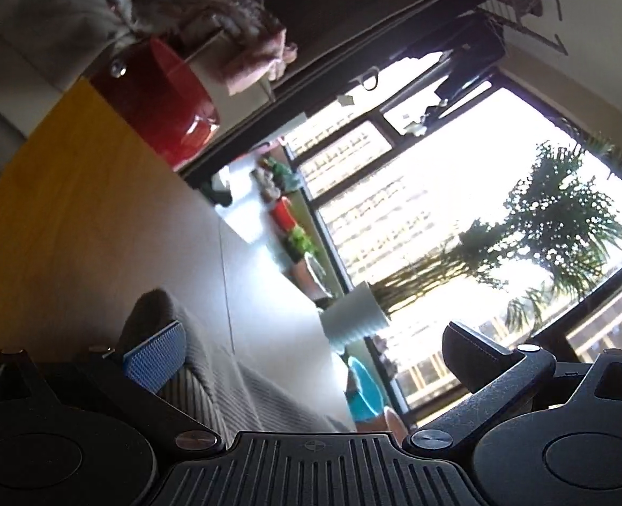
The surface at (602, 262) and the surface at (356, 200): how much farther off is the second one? Along the viewing axis, the surface at (356, 200) lies beyond the surface at (602, 262) by 4.7ft.
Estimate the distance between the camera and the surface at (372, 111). The range from the camera to the surface at (372, 111) is 12.3ft.
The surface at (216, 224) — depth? The camera is separated from the surface at (216, 224) by 1.7ft.
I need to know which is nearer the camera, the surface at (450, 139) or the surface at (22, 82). Of the surface at (450, 139) and the surface at (22, 82), the one in front from the camera's view is the surface at (22, 82).
